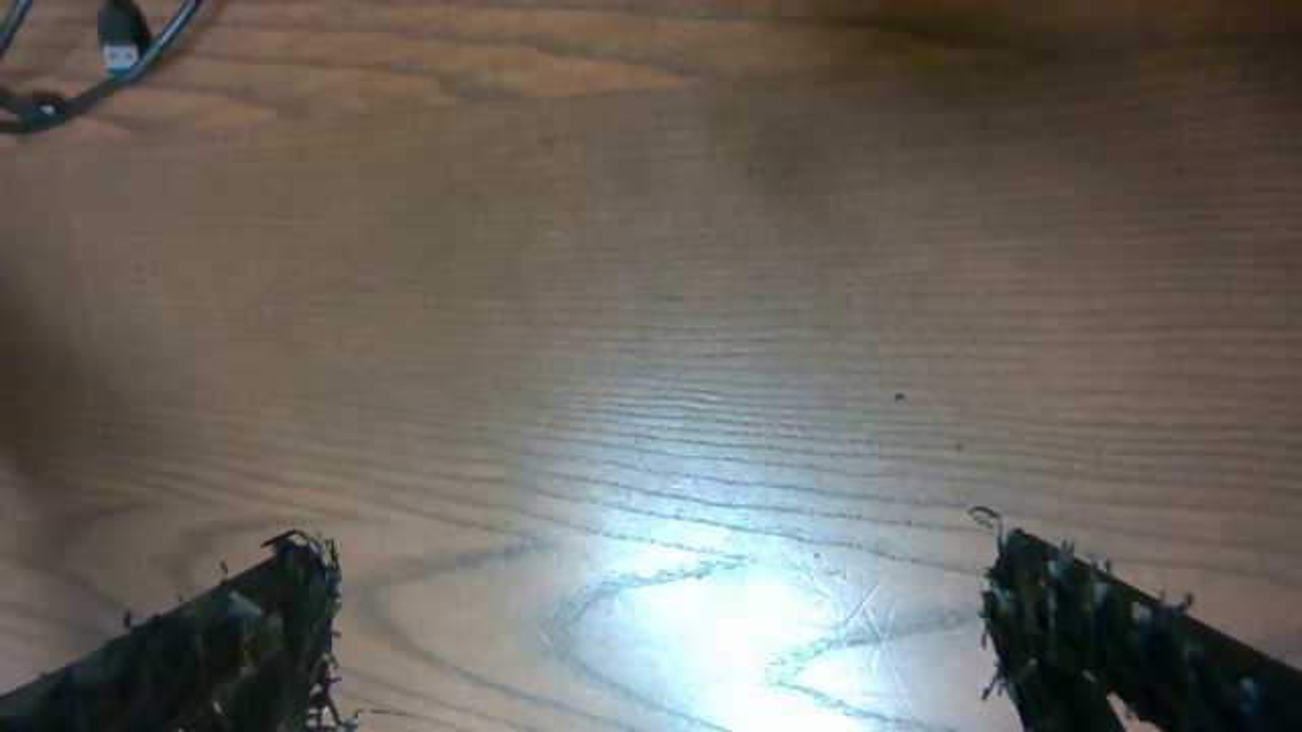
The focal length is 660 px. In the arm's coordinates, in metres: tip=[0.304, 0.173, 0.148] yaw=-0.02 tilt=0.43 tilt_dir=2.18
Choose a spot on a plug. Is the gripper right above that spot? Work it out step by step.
Plug: at (125, 29)
Where the gripper would land: (757, 421)
Error right in the image ≈ -0.281 m
Error up in the image ≈ 0.163 m
Image right, in the arm's axes = (cos(yaw), sin(yaw)) = (cos(-0.02), sin(-0.02)) = (1.000, -0.020)
Image up, in the arm's axes = (-sin(yaw), cos(yaw)) = (0.020, 1.000)
Move = error right × image right + error up × image up = -0.281 × (1.000, -0.020) + 0.163 × (0.020, 1.000) = (-0.278, 0.169) m
Target = tip + move = (0.304, 0.173) + (-0.278, 0.169) = (0.026, 0.342) m
Distance to move = √((-0.278)² + 0.169²) = 0.325 m
Lined up (within 0.02 m)? 0.325 ≥ 0.02, so no
